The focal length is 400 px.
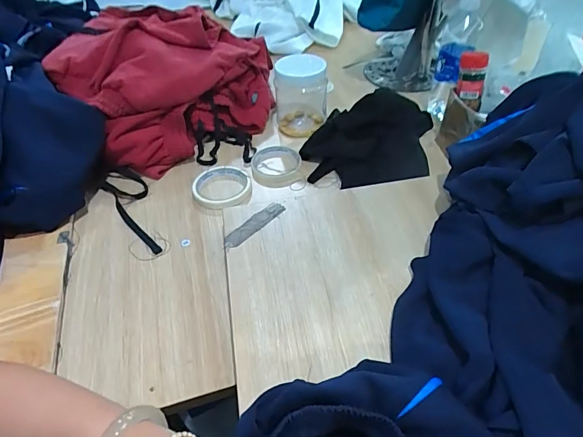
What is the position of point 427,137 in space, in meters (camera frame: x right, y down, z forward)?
(0.248, -0.148, 0.732)

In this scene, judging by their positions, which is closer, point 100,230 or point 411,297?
point 411,297

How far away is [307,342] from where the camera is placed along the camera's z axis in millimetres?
421

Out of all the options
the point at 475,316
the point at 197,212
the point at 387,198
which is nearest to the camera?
the point at 475,316

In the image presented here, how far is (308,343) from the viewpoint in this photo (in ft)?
1.38

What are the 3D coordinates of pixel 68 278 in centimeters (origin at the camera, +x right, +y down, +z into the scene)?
(-30.4, 8.2, 54.7)

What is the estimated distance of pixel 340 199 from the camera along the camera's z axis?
1.899 ft

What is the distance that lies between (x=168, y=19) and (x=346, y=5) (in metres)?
0.54

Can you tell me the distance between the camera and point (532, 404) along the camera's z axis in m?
0.32

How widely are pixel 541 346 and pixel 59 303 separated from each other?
0.54 meters

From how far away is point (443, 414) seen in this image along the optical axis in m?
0.31

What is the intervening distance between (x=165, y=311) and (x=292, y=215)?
208 millimetres

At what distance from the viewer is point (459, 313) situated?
414 millimetres

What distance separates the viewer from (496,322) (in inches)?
15.32

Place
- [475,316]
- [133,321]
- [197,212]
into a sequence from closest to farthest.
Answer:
[475,316] → [133,321] → [197,212]

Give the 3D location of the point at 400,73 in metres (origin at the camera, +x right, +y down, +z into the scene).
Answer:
(0.251, -0.333, 0.921)

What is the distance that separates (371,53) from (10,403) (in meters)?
1.00

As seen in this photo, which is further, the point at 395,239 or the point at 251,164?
the point at 251,164

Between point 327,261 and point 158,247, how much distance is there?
0.25 metres

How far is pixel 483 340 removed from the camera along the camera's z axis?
0.38 meters

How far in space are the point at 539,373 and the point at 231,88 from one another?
631mm

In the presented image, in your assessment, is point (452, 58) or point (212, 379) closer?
point (212, 379)

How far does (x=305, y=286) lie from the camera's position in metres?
0.47
